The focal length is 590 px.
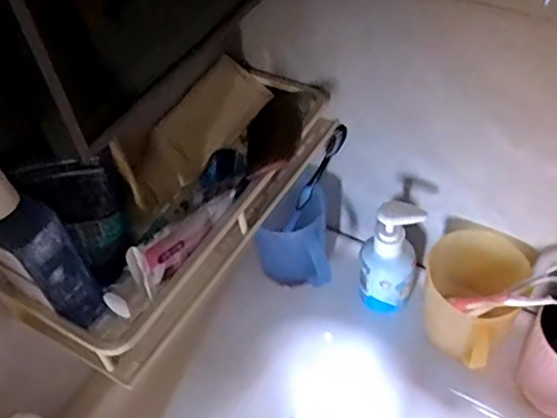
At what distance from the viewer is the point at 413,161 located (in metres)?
0.542

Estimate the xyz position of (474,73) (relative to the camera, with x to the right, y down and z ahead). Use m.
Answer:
(0.146, -0.100, 0.442)

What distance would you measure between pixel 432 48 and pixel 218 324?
371 millimetres

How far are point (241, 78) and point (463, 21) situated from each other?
21.3cm

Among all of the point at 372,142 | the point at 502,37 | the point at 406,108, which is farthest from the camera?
the point at 372,142

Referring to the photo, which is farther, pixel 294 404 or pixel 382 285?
pixel 294 404

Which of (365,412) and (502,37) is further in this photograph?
(365,412)

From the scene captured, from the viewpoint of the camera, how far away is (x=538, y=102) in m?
0.431

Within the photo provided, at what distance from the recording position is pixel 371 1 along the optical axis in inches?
17.66

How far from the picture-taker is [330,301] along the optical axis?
2.125ft

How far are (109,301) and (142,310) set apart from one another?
0.032 m

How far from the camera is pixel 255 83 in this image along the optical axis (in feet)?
1.831

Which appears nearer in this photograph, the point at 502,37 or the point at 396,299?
the point at 502,37

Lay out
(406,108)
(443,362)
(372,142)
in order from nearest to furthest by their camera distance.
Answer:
1. (406,108)
2. (372,142)
3. (443,362)

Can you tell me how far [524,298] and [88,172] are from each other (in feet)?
1.168

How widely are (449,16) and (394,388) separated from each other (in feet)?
1.290

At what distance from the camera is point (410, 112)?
0.503 metres

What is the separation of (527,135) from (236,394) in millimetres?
405

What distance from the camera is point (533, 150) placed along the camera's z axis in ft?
1.507

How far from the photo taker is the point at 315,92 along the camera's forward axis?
53.6 centimetres

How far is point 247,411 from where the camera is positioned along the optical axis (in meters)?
0.652

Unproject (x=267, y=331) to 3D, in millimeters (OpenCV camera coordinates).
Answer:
(-12, 136, 657)

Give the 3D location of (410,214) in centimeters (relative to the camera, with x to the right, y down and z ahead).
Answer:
(11.5, 0.5, 51.7)
